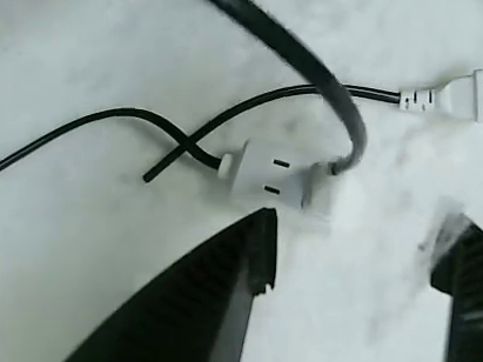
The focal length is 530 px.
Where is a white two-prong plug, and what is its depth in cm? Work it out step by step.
Pixel: (464, 98)
Edge pixels: (459, 76), (459, 119)
Span in pixels = 119 − 76 = 43 px
Real span ≈ 1.9 cm
Distance from the camera = focal length × real span / span in pixels = 530 × 1.9 / 43 = 23.4 cm
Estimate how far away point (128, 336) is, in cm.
9.2
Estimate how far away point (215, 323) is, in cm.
9.7
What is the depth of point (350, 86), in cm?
25.1
